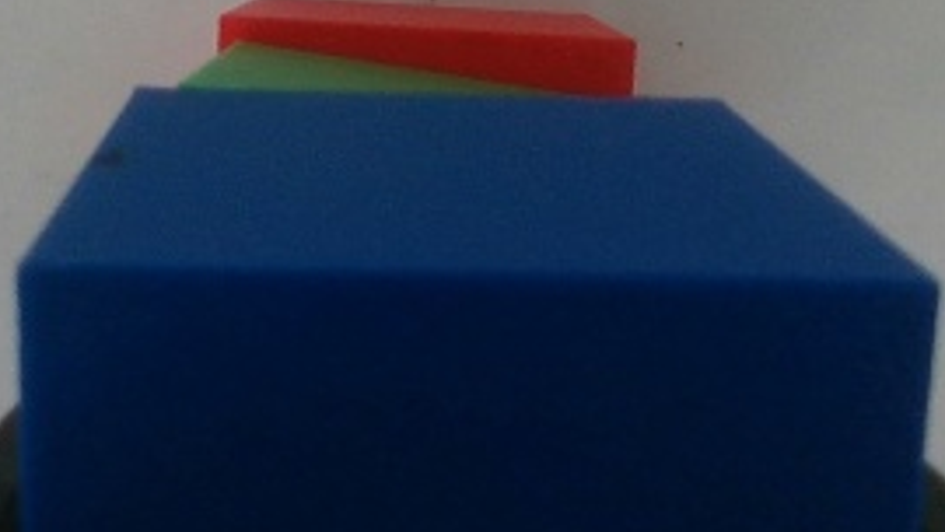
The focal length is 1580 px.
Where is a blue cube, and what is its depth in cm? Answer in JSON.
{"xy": [474, 393], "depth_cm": 8.6}
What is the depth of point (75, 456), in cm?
8.6
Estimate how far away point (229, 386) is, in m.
0.09
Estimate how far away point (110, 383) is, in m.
0.09
